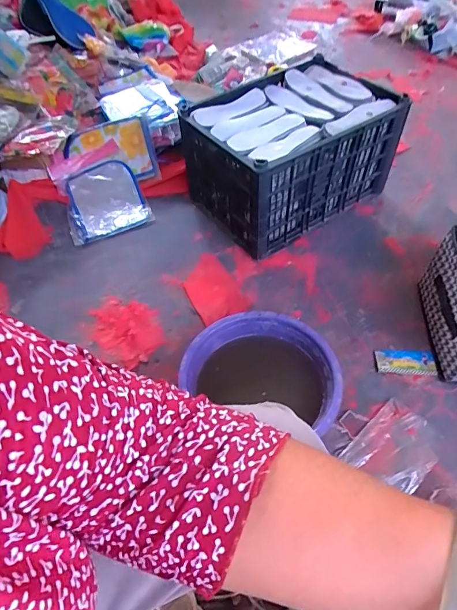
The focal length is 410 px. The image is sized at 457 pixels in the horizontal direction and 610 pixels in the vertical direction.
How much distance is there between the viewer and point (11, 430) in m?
0.173

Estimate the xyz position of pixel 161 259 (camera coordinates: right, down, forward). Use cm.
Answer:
(-18.0, -12.2, 109.4)

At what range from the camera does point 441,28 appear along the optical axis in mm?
1787

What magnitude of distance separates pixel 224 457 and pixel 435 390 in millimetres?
741

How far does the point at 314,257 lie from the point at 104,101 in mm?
962

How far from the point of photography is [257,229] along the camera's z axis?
966 mm

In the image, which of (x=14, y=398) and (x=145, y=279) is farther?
(x=145, y=279)

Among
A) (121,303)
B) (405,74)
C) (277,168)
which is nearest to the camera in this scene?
(277,168)

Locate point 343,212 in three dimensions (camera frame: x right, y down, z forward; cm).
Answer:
(33.3, -26.9, 117.7)

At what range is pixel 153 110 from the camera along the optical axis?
1286mm

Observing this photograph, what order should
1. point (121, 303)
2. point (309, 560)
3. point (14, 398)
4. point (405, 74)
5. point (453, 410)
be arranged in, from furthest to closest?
point (405, 74)
point (121, 303)
point (453, 410)
point (309, 560)
point (14, 398)

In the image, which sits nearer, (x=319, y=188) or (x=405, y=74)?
(x=319, y=188)

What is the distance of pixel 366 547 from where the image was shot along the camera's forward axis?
0.196 meters

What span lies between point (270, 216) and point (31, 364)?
86.8cm

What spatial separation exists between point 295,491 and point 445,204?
3.883 feet

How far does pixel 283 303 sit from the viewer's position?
985 millimetres

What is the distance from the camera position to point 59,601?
0.668 feet

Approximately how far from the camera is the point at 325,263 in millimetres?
1089

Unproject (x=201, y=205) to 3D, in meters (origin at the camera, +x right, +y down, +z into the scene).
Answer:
(-0.080, -0.296, 1.211)

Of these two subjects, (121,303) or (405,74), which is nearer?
(121,303)

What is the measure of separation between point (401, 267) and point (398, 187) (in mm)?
363

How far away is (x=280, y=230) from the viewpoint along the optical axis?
3.509 feet

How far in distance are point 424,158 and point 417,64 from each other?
70.5 centimetres
